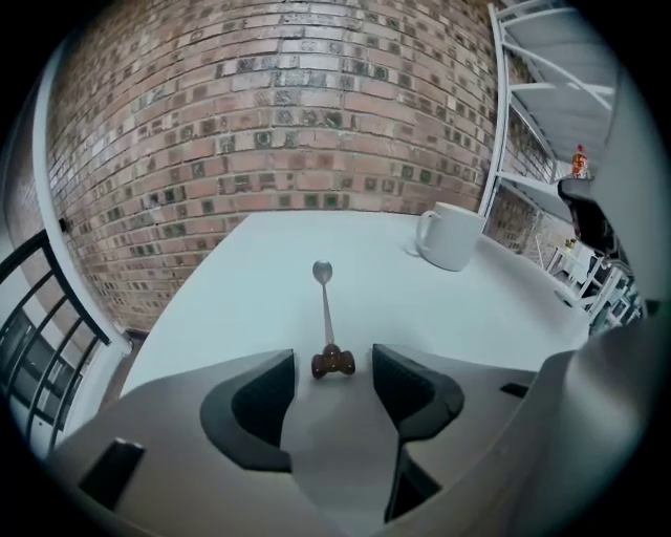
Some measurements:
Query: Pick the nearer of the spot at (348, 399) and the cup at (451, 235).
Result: the spot at (348, 399)
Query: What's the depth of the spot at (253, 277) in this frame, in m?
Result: about 0.182 metres
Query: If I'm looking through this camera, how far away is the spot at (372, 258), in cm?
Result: about 24.0 centimetres
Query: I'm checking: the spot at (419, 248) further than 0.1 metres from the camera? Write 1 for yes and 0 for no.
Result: 1
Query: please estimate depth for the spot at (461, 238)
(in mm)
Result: about 191 millimetres
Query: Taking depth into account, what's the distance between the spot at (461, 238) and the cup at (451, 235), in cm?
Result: about 1.7 centimetres
